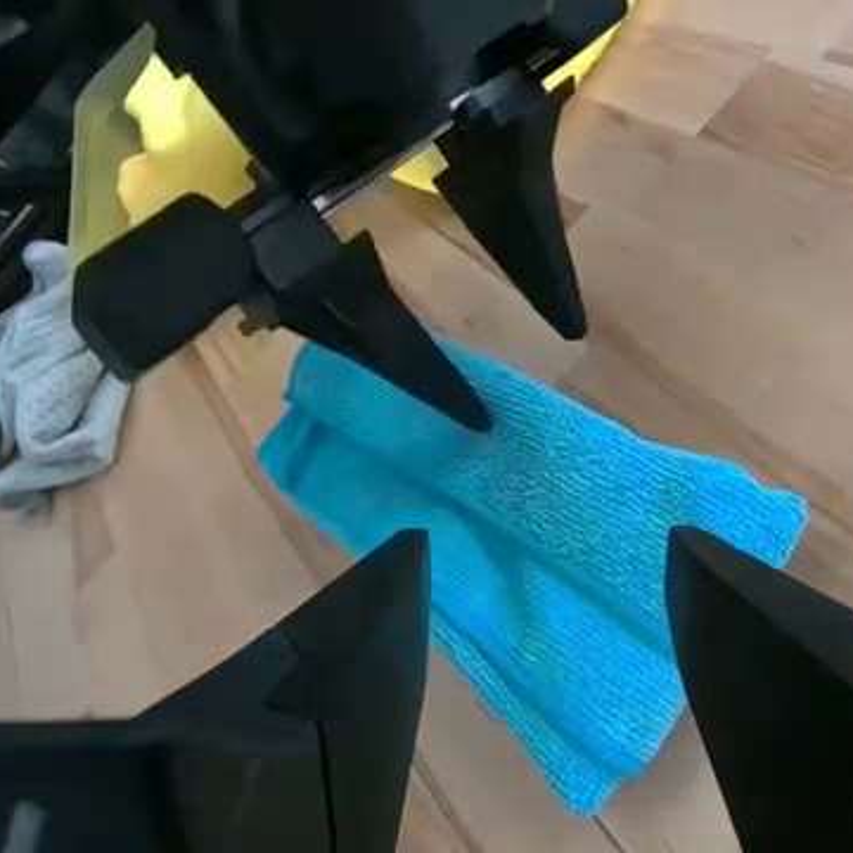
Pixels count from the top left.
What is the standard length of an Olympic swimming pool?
50 metres
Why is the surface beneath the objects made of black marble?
It is not; it appears to be light brown wood.
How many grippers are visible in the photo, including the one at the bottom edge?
Two grippers
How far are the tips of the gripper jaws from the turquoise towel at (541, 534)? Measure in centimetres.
My estimate: 12.4 centimetres.
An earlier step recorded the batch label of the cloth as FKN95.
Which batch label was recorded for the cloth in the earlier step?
FKN95
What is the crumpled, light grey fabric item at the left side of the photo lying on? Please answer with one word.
Table
